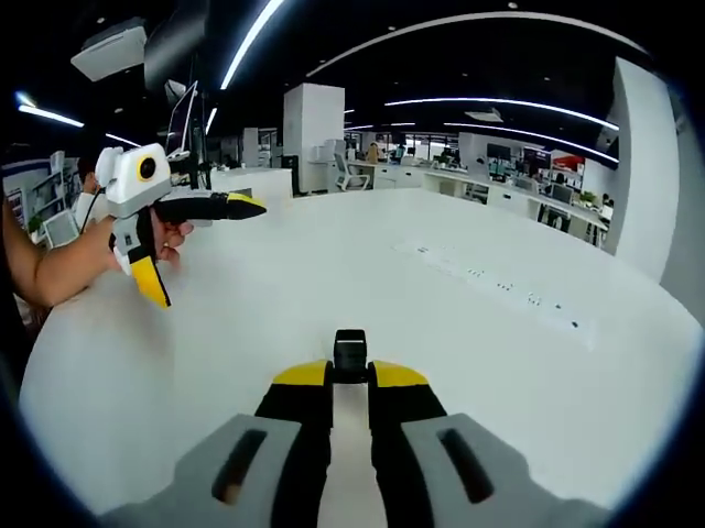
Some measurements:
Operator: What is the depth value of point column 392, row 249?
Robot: 329 mm
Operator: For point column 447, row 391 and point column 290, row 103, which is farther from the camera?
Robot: point column 290, row 103
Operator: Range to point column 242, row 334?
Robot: 168 mm
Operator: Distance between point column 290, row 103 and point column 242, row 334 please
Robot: 5720 mm
